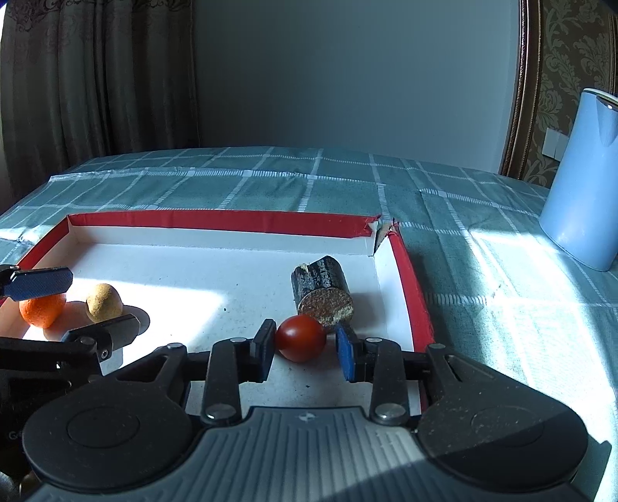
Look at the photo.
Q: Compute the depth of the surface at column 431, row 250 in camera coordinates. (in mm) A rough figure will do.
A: 249
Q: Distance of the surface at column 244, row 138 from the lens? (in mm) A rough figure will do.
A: 1113
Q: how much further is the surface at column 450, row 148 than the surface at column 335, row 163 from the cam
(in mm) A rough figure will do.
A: 395
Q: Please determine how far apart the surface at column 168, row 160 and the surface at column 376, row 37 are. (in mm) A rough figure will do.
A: 768
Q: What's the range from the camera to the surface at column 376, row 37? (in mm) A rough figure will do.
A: 722
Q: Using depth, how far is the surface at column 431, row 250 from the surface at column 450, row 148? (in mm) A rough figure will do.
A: 780
